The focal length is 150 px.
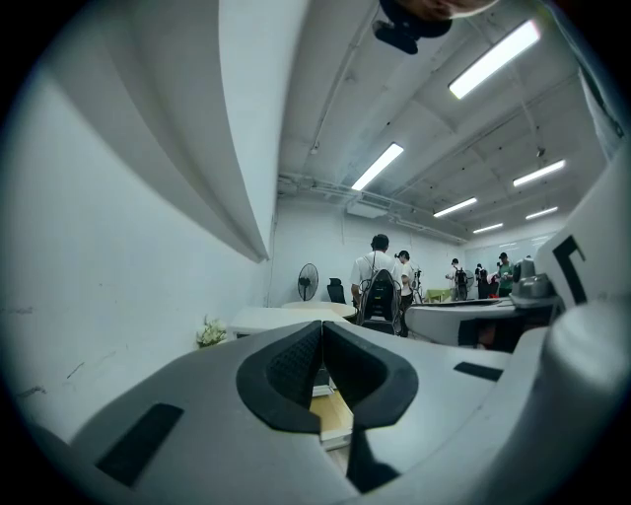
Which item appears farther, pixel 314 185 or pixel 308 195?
pixel 308 195

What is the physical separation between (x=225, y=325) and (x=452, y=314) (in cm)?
73.7

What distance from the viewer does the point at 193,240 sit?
44.0cm

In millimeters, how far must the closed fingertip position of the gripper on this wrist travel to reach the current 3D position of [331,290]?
3116

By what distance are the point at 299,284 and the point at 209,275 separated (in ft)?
8.428

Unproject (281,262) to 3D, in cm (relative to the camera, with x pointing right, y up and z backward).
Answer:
(-85.4, -28.3, -338.1)

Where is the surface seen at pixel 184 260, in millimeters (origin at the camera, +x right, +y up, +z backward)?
(-440, -34, -393)

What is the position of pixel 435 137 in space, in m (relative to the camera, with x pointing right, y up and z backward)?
(1.912, 1.854, -1.696)

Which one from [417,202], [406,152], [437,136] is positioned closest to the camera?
[437,136]

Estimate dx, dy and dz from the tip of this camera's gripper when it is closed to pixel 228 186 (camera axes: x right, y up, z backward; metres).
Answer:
(-0.345, 0.293, -0.373)

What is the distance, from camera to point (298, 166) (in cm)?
248.8

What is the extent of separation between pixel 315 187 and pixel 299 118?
133.0 cm

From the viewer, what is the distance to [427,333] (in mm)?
97

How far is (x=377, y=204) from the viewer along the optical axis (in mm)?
3345

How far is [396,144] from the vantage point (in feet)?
5.127

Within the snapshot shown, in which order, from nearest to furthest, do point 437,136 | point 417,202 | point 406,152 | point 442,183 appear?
point 437,136 < point 406,152 < point 442,183 < point 417,202

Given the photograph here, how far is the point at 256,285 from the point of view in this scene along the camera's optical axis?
7.173ft

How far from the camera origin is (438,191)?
3.103 m

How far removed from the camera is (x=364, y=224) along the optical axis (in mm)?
4055

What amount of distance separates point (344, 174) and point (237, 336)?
3.193 m

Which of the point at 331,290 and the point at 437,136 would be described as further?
the point at 331,290

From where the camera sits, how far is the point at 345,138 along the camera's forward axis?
1.986m

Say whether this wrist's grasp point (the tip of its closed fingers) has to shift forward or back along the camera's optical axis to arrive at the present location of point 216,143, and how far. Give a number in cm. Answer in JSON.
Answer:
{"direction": "forward", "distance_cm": 17.0}

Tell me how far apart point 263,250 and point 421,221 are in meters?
4.647

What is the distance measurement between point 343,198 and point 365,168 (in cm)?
132.5

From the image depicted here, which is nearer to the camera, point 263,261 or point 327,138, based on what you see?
point 327,138

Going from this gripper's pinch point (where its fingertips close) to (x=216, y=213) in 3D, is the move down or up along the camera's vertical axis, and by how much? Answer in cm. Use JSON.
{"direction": "up", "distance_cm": 22.8}
